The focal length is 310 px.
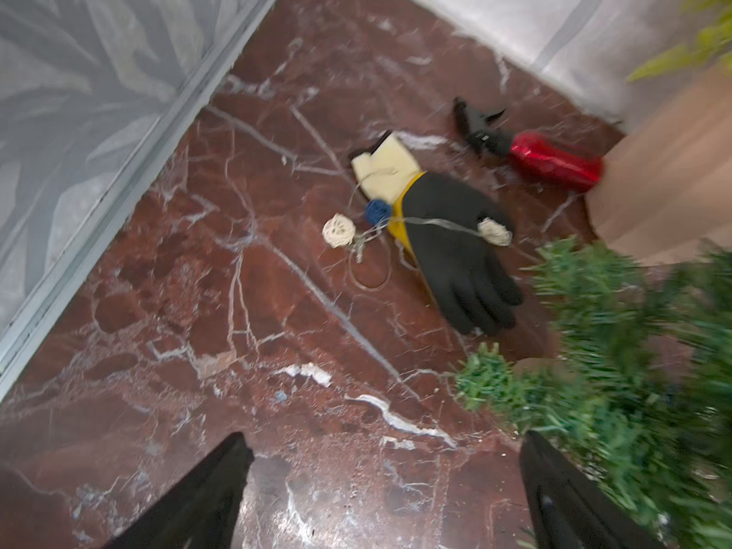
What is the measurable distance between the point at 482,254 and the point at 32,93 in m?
0.410

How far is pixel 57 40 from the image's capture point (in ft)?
0.830

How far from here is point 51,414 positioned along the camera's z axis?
0.875 feet

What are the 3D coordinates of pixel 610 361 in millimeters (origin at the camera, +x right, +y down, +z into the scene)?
(154, 51, 185)

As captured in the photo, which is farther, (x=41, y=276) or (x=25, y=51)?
(x=41, y=276)

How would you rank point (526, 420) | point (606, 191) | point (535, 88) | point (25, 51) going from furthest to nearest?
point (535, 88) > point (606, 191) > point (25, 51) > point (526, 420)

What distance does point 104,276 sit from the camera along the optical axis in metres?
0.292

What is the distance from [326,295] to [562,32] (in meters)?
0.467

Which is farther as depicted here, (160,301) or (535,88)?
(535,88)

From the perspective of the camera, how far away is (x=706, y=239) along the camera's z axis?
0.268 meters

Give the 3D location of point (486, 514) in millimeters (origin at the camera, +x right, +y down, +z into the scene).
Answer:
(124, 230, 309)

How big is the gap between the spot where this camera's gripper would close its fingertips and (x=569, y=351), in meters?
0.175

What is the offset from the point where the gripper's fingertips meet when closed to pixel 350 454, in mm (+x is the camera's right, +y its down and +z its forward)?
(-19, 112, 203)

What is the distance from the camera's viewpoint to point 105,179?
1.132ft

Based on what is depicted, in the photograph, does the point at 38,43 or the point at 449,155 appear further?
the point at 449,155

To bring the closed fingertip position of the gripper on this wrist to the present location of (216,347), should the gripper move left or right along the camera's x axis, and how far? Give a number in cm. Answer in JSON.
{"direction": "left", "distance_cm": 14.4}

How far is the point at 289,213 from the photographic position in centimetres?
33.2

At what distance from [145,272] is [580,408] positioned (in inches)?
13.97

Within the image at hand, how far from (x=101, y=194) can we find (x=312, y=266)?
0.788 ft

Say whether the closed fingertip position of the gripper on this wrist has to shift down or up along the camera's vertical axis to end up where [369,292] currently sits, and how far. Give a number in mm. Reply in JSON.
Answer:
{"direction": "up", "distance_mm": 32}

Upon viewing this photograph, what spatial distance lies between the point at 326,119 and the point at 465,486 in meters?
0.402

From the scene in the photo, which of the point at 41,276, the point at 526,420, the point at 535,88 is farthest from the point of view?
the point at 535,88

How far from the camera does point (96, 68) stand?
28.9 centimetres

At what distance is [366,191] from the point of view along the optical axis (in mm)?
344

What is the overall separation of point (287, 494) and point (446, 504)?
0.155 metres

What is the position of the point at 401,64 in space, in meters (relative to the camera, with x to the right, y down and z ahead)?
(0.047, -0.253, 0.393)

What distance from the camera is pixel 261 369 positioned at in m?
0.299
